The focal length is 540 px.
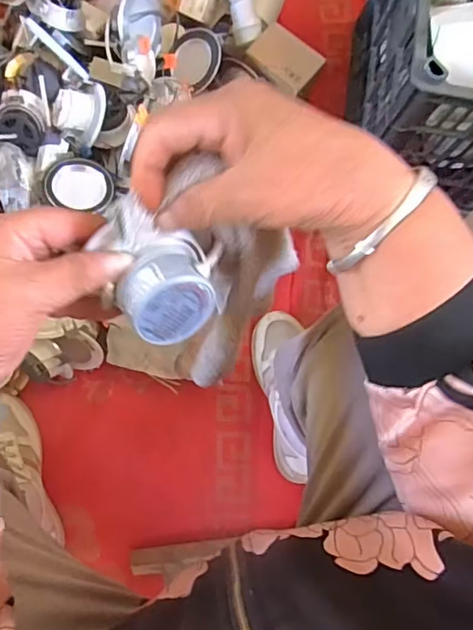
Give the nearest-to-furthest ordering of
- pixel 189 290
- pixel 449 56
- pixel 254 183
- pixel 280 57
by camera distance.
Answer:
pixel 254 183
pixel 189 290
pixel 449 56
pixel 280 57

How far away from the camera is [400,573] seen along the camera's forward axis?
0.845ft

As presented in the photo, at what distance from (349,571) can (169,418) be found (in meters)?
0.550

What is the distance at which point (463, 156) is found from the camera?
0.802 meters

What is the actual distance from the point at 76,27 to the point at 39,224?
61.5cm

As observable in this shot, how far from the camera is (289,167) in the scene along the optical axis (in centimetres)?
25.0

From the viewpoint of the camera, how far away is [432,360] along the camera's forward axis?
0.922 feet

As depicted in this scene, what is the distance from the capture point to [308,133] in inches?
9.78

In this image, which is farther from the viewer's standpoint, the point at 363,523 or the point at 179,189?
the point at 363,523

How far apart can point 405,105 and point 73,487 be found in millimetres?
670

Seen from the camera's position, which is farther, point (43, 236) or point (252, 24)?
point (252, 24)

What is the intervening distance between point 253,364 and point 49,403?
311mm

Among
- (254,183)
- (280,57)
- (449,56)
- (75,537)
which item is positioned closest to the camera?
(254,183)

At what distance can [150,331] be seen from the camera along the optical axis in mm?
293

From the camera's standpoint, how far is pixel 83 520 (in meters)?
0.747

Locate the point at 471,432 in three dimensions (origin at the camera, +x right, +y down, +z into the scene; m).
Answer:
(0.116, 0.059, 0.284)

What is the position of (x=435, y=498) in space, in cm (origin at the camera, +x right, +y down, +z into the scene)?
(10.7, 10.1, 30.6)

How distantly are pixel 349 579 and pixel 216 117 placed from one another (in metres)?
0.223

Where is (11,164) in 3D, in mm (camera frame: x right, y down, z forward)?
(-293, -194, 681)

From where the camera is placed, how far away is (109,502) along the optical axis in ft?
2.489

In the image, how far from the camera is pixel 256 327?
0.835 m

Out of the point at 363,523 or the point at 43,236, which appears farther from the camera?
the point at 363,523

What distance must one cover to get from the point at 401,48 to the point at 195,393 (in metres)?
0.543
